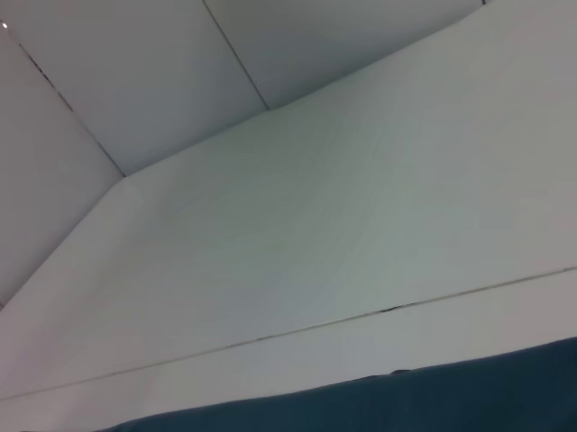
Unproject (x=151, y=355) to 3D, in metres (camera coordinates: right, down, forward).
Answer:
(-0.133, 0.128, 0.516)

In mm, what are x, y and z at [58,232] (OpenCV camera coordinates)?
(-444, 27, 1039)

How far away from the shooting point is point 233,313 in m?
0.50

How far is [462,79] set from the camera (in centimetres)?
63.9

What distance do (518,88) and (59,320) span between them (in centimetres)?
61.4

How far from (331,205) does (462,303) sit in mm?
231

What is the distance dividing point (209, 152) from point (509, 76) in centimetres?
55.6

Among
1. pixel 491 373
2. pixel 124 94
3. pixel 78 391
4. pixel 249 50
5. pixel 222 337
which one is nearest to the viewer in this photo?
pixel 491 373

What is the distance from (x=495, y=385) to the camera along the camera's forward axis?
0.952 feet

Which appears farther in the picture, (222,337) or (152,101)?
(152,101)

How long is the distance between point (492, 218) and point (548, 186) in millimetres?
45

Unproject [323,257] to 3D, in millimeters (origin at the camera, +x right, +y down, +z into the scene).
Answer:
(26, 35, 488)

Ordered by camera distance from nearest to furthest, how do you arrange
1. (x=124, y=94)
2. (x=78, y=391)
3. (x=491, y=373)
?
(x=491, y=373)
(x=78, y=391)
(x=124, y=94)

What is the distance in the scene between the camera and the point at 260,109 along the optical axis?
39.54 inches

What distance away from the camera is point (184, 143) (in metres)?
1.09

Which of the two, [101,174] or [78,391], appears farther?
[101,174]

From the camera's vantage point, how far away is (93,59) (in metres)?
1.04

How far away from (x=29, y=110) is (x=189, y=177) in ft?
1.24

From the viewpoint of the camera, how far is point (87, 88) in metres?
1.08

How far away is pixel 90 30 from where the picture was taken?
1.01 metres

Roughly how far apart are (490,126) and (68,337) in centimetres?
52.6

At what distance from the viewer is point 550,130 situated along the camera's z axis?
1.501 ft

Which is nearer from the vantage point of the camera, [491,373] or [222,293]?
[491,373]
